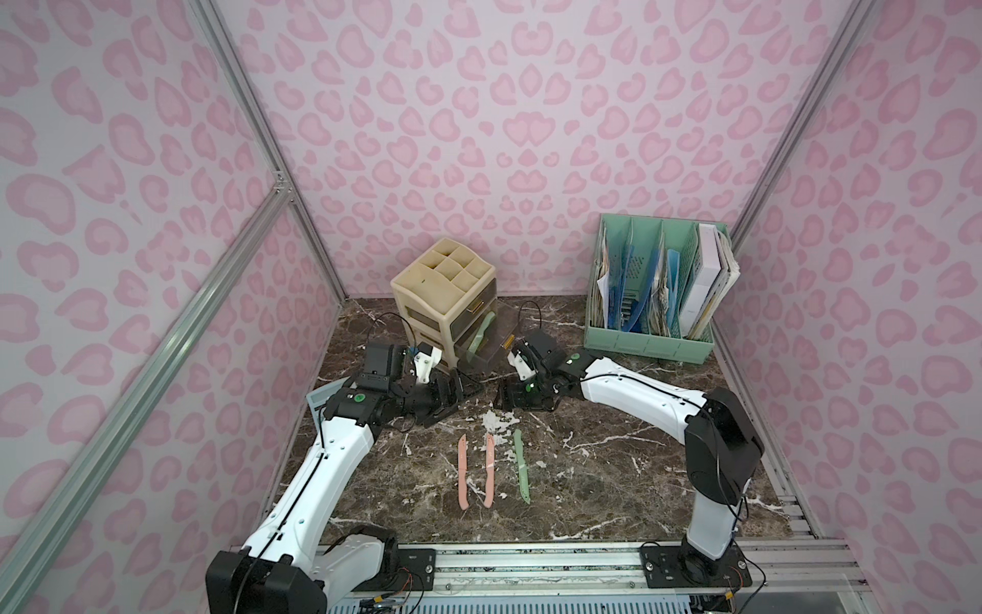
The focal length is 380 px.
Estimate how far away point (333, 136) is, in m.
0.893
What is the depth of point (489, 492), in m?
0.841
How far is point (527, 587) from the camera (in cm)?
73.7
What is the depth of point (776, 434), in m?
0.976
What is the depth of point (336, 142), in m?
0.903
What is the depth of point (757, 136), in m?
0.895
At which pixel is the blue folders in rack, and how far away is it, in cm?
(620, 270), 98.6 cm
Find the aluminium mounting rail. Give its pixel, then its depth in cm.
(595, 571), 76.0 cm
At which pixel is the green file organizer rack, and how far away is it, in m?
(654, 282), 0.951 m
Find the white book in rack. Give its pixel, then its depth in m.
(715, 269), 0.937 m
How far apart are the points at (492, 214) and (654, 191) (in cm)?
43.5
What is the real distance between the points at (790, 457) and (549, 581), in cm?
66.8
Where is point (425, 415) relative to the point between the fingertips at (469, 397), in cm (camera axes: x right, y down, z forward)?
-7.3, 2.0, -7.3
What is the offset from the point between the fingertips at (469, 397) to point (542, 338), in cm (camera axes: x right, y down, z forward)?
13.9, -11.8, -6.2
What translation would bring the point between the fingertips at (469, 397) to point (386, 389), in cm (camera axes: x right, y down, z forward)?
-11.6, -4.2, -15.8
